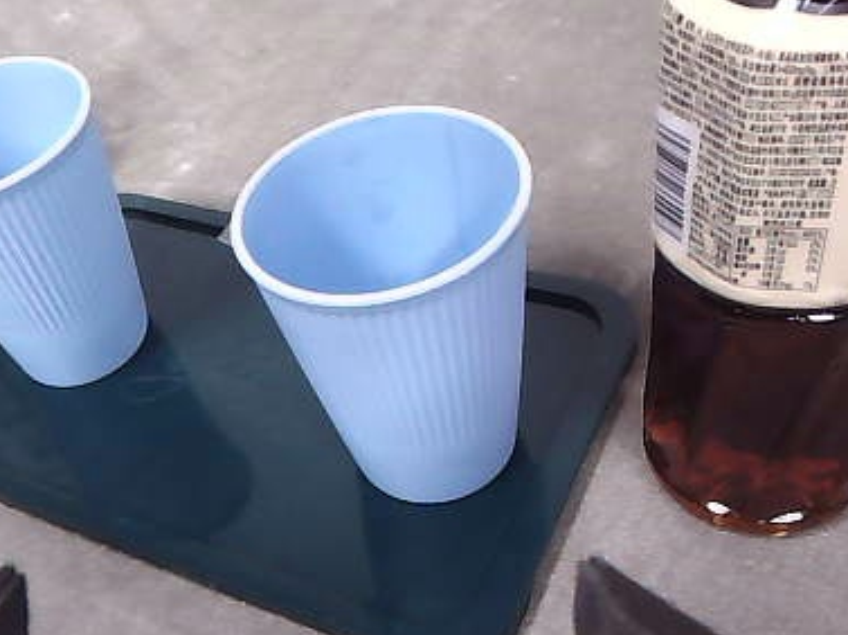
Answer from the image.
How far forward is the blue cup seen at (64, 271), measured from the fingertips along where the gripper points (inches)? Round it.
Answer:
Moving straight along its axis, the tool tip reaches the level of the blue cup seen at (64, 271) after 9 in.
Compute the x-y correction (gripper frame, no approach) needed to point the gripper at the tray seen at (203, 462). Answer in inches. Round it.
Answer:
To line the gripper up with the tray seen at (203, 462) in its own frame, it should move 1 in to the left and 4 in down.
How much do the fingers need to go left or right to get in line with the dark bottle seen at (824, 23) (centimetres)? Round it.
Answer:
Measured sideways from the fingers, the position of the dark bottle seen at (824, 23) is 10 cm to the right.
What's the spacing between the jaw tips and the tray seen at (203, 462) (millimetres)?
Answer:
From the fingertips, the distance to the tray seen at (203, 462) comes to 242 mm.
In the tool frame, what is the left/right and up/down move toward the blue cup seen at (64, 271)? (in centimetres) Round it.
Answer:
To center the blue cup seen at (64, 271) on the tool axis, the gripper moves 8 cm to the left and 3 cm down.
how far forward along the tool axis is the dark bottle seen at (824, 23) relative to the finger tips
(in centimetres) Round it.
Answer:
Measured along the approach axis, the fingertips are short of the dark bottle seen at (824, 23) by 9 cm.
